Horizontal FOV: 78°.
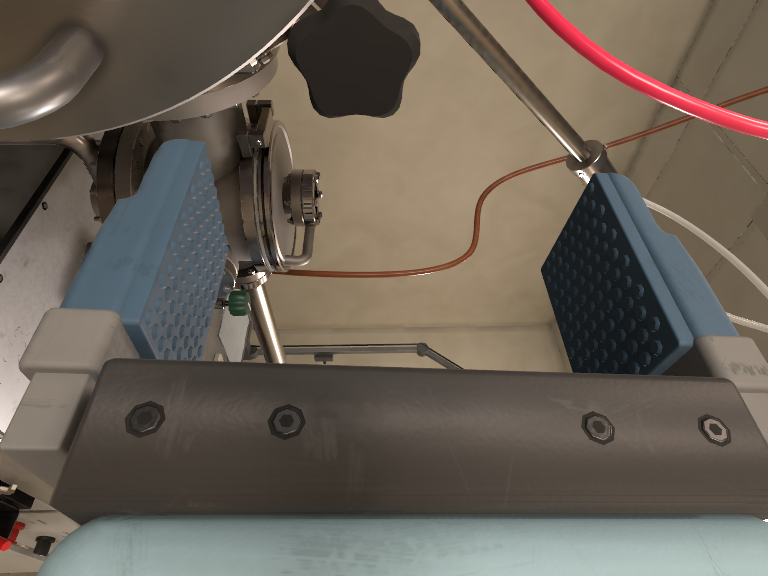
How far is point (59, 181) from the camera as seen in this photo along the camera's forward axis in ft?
1.846

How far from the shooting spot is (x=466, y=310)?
11.786 feet

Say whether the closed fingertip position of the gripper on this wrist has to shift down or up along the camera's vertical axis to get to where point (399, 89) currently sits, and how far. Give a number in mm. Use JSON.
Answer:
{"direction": "up", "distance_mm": 55}

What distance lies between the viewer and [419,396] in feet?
0.219

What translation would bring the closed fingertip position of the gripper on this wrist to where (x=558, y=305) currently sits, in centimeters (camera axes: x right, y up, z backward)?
(4.6, -2.5, -0.6)

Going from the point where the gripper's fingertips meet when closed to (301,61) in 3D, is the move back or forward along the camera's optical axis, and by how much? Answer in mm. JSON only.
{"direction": "forward", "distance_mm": 40}

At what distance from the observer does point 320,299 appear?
3.444 m

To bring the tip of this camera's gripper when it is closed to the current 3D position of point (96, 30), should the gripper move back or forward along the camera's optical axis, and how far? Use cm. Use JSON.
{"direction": "forward", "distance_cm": 6.5}

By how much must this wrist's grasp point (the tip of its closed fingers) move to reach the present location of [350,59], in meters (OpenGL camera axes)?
(-0.016, 0.062, -0.040)

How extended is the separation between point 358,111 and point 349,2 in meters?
0.039

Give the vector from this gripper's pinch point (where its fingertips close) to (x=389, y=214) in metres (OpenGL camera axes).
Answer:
(0.029, 0.418, -2.695)

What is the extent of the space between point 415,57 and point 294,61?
0.044 meters

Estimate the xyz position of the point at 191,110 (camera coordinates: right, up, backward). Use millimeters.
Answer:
(-164, 151, -402)

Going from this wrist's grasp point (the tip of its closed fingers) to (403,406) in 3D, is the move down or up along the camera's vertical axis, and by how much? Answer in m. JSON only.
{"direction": "down", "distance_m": 0.037}

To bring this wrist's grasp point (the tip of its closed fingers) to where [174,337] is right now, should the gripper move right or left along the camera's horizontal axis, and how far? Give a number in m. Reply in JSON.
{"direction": "left", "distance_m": 0.046}

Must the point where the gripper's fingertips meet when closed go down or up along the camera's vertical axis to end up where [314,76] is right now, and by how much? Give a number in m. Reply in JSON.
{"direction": "up", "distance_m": 0.058}

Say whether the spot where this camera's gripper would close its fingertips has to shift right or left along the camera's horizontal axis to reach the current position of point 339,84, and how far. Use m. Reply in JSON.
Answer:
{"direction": "left", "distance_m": 0.020}

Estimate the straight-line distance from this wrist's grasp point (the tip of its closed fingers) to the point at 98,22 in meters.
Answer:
0.161

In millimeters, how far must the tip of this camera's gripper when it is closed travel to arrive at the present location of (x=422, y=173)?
2551

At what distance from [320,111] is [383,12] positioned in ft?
0.139
